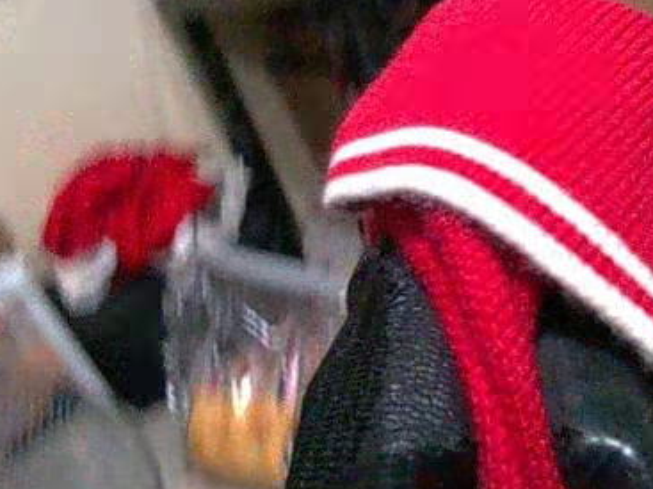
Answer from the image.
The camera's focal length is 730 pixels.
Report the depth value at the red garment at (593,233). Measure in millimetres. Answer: About 64 mm.
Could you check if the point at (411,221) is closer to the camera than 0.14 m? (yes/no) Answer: Yes.
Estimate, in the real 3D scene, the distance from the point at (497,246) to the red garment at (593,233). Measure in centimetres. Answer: About 1.0 cm.
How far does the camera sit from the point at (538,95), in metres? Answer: About 0.071 m.
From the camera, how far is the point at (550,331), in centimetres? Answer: About 6.3 cm.
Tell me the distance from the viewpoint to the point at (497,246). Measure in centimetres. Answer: About 6.2 cm.
